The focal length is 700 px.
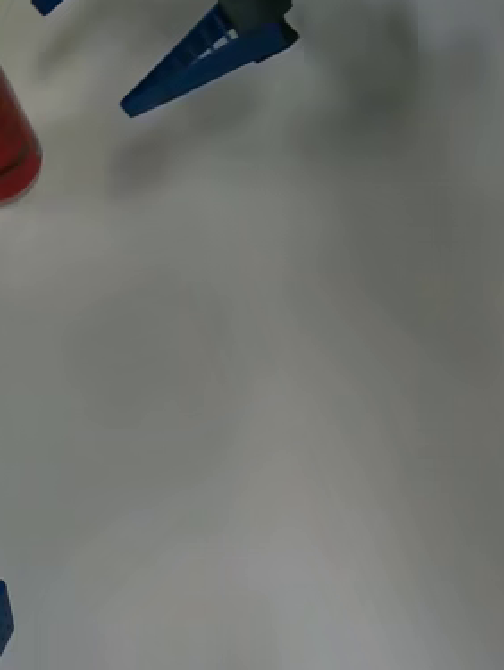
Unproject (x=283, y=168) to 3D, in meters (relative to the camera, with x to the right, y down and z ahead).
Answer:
(0.019, -0.101, 0.442)

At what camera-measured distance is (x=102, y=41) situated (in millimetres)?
494

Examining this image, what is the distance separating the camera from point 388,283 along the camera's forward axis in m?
0.405

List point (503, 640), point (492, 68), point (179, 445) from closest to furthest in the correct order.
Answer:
point (503, 640), point (179, 445), point (492, 68)

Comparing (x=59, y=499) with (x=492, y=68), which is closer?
(x=59, y=499)

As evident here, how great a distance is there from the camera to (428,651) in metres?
0.327

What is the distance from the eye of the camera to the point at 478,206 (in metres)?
0.419

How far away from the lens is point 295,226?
0.426m

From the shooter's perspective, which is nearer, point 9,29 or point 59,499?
point 59,499

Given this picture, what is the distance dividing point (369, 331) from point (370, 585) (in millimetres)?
139

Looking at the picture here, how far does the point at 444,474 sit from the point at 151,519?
6.18 inches

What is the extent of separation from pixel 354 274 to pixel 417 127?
107 millimetres

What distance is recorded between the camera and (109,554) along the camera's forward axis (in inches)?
14.30

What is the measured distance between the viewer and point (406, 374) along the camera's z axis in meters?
0.385

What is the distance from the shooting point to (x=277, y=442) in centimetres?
37.7

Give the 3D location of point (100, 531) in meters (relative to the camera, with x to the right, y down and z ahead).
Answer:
(-0.080, 0.105, 0.368)

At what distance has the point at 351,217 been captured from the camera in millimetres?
424

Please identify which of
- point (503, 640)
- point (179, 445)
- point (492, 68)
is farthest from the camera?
point (492, 68)

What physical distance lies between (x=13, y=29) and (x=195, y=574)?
0.391m

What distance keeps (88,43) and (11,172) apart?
0.401 ft

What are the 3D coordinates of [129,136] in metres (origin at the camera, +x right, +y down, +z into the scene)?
(-0.078, -0.125, 0.462)

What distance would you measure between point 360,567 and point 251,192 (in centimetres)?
23.1

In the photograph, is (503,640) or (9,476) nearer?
(503,640)
